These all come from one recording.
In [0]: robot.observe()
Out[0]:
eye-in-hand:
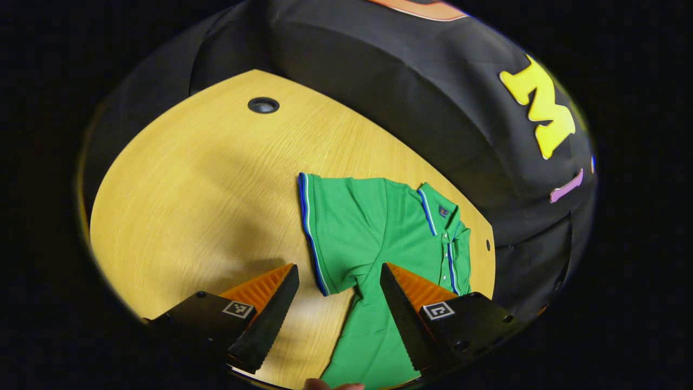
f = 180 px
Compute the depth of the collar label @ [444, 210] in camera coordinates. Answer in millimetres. 332 mm
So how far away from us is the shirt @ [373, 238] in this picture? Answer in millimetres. 209 mm
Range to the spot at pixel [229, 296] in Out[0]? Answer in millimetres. 73 mm
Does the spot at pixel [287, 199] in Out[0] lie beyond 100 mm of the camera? yes
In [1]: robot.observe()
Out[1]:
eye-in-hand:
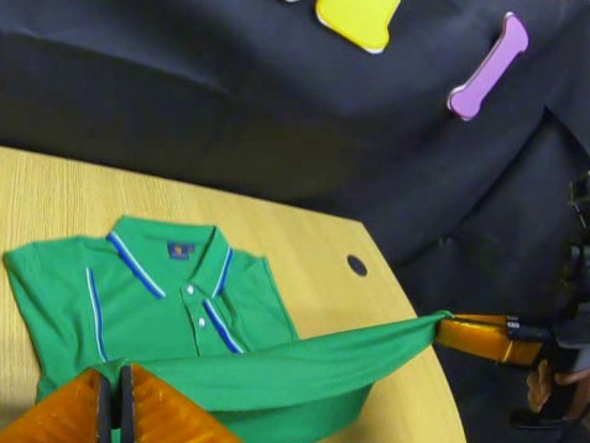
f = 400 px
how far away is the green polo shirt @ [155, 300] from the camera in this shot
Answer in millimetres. 385 mm
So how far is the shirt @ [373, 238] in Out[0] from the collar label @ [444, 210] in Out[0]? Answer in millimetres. 220 mm
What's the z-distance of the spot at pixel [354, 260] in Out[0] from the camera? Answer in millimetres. 182 mm
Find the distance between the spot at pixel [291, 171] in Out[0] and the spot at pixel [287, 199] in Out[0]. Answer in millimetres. 40 mm
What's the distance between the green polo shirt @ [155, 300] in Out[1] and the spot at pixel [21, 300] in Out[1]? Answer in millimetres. 141 mm
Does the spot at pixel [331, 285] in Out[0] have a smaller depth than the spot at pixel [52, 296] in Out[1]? yes
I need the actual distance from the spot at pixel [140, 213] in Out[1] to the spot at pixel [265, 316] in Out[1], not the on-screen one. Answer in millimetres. 216 mm
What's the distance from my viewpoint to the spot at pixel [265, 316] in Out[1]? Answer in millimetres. 462 mm
